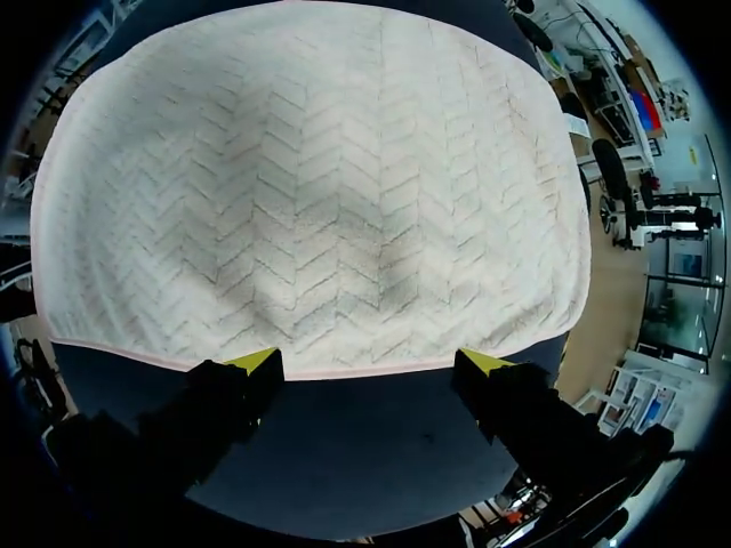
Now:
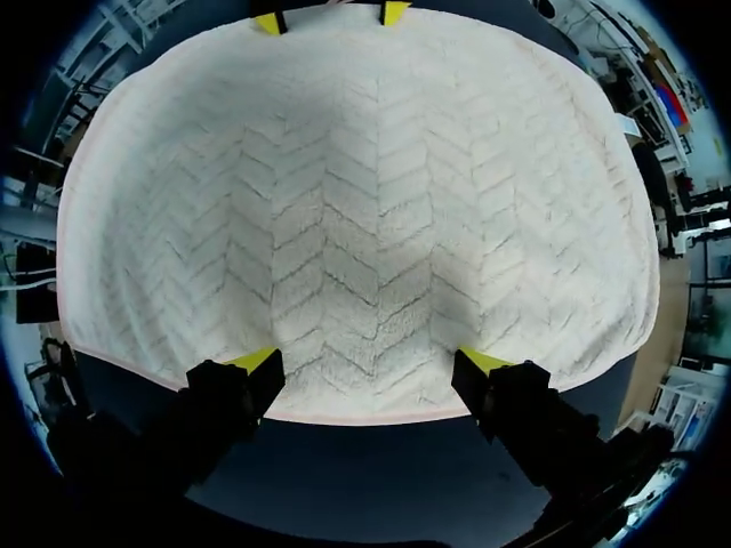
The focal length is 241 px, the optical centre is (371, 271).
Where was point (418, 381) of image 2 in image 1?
[331, 345]
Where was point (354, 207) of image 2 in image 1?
[279, 206]
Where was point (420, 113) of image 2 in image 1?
[344, 120]
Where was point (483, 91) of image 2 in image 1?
[411, 95]
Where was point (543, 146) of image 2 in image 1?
[463, 145]
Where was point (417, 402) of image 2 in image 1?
[332, 362]
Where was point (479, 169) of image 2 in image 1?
[389, 170]
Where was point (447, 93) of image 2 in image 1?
[373, 98]
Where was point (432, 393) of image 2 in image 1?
[344, 355]
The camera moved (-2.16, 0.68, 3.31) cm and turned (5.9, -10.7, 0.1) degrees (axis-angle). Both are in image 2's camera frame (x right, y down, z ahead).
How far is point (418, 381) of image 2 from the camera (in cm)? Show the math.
Same point in image 1: (331, 345)
Lens distortion: too large to triangulate
Depth by eye ≈ 11.1 cm
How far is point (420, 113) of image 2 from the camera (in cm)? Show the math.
Same point in image 1: (344, 120)
Lens distortion: too large to triangulate
Depth by eye ≈ 12.3 cm
